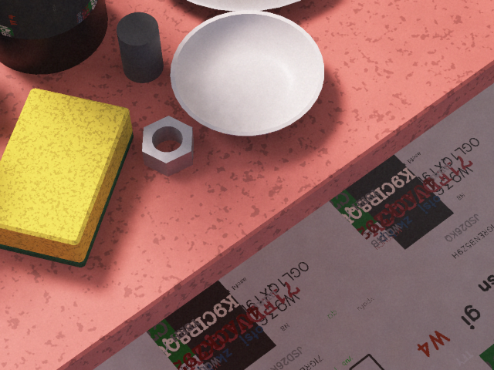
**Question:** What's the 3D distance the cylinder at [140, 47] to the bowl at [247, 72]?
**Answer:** 79 millimeters

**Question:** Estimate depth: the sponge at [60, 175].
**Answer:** 870 millimeters

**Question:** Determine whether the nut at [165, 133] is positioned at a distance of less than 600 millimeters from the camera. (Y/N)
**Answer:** N

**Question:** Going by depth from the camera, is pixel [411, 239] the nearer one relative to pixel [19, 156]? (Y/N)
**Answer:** N

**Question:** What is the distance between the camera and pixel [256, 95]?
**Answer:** 932 millimeters

